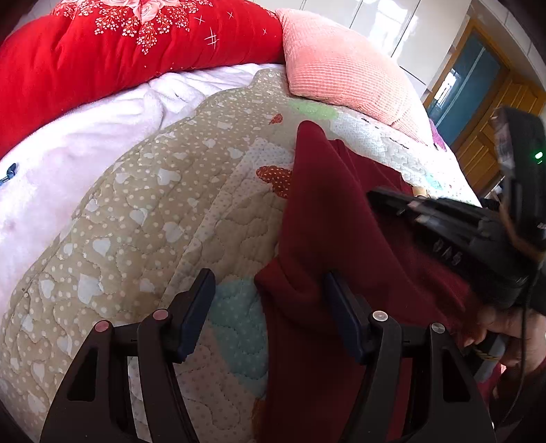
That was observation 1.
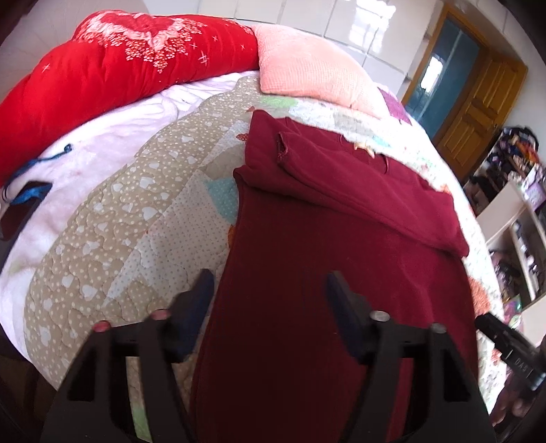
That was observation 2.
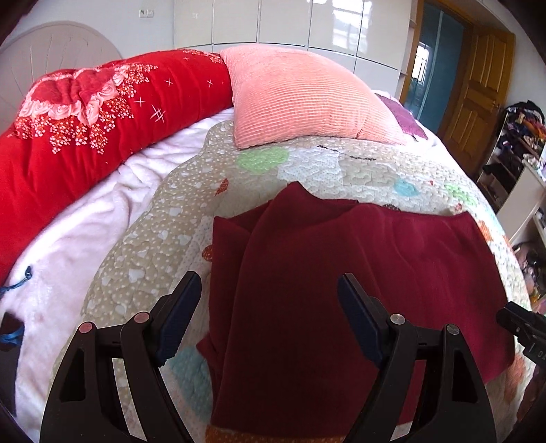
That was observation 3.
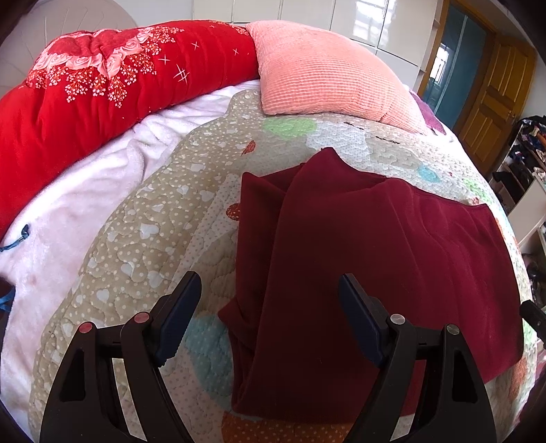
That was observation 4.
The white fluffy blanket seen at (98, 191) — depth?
7.9 in
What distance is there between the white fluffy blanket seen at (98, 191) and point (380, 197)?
12.6 in
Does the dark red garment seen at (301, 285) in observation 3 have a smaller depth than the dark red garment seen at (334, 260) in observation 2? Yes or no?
Yes
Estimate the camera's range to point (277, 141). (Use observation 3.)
14.8 in
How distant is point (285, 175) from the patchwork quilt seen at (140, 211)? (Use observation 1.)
5.0 in
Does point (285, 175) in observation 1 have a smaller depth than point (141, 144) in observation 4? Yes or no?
Yes
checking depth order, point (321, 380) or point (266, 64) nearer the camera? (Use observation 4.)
Point (321, 380)
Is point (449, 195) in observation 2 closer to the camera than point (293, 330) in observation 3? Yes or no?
No
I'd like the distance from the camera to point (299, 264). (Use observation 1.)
4.8 in
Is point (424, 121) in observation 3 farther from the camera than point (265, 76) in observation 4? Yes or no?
Yes
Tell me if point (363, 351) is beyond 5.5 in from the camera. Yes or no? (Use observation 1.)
No
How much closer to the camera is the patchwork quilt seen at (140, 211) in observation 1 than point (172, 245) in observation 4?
1.8 in
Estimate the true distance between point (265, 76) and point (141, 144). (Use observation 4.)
9.7 in
